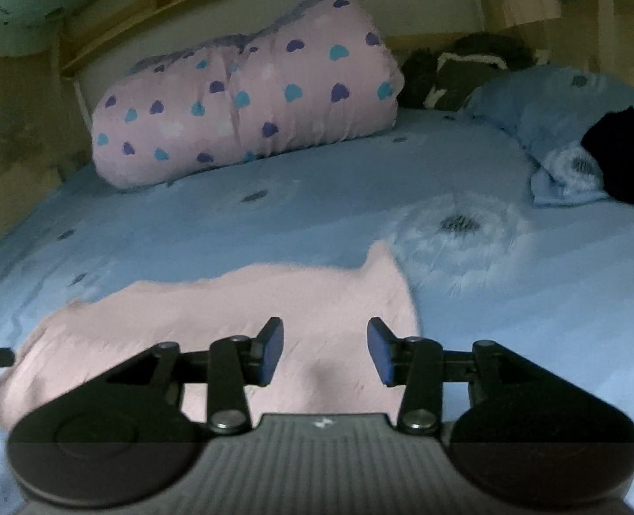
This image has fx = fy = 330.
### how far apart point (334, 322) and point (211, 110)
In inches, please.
Approximately 25.4 in.

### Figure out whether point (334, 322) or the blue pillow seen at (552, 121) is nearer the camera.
Point (334, 322) is closer.

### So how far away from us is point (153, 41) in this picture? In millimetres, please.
1064 mm or so.

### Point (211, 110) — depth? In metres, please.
The camera is 0.691 m from point (211, 110).

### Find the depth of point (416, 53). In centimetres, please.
Approximately 98.6 cm.

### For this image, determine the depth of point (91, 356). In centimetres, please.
It's 25.9 cm away.

